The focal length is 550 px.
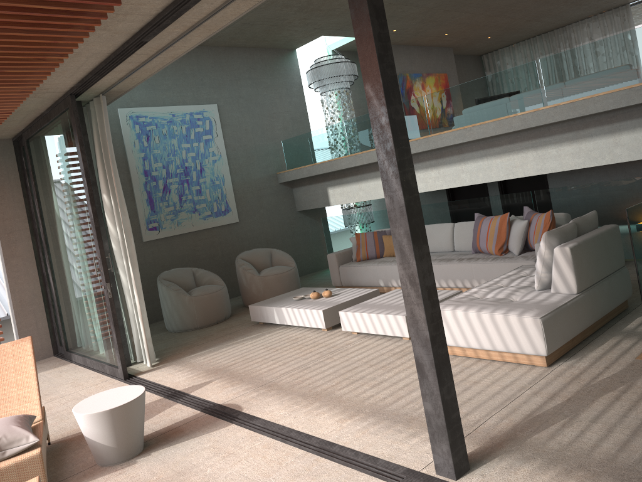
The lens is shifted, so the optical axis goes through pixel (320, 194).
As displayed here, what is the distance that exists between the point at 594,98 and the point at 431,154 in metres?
2.47

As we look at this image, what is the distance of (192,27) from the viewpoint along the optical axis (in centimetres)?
432

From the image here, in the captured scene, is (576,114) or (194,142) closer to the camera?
(576,114)

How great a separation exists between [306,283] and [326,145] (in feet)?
7.72

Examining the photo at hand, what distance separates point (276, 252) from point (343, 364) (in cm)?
411

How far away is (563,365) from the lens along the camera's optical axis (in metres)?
3.85

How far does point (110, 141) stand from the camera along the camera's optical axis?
5915mm

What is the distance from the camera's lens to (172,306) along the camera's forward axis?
7.32 m

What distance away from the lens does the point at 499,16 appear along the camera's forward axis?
36.8 ft

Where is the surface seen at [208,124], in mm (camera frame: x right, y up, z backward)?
(-1898, 1177, -9346)

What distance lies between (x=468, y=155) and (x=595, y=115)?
1715 millimetres

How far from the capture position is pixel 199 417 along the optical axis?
4.21m

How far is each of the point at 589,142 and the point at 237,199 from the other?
18.4 feet

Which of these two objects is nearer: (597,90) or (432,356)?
(432,356)

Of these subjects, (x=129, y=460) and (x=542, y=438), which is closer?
(x=542, y=438)

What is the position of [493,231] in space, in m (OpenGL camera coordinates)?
(1.99, -0.43, -6.39)

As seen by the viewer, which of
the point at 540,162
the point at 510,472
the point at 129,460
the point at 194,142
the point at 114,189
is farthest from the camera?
the point at 194,142

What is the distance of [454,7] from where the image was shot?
1002 centimetres

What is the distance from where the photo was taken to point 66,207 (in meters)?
6.19

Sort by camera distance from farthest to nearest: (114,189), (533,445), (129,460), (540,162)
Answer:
(540,162)
(114,189)
(129,460)
(533,445)

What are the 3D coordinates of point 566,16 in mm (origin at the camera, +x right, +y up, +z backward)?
(5455, 3962, -12314)

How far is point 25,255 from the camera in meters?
7.35

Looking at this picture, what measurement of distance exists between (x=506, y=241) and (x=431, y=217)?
2.41 metres
